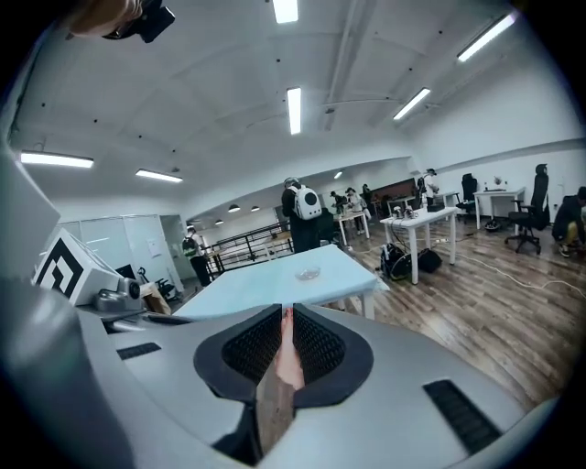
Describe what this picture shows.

A wide-angle view from a gripper shows a bright, open workspace with a wood floor, pale tables, office chairs and several people, some wearing backpacks.

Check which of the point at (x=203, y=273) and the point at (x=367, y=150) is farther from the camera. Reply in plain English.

The point at (x=367, y=150) is farther.

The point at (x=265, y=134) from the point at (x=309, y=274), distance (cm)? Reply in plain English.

Around 365 cm, point to point.

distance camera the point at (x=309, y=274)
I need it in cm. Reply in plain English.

It's roughly 80 cm from the lens.

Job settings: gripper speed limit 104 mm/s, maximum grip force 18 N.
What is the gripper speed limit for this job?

The gripper speed limit is 104 mm/s.

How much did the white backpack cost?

Can't tell from the photo.

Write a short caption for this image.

A gripper's view of people at work in a large white room.

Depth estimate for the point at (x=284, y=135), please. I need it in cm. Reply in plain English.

Close to 324 cm.

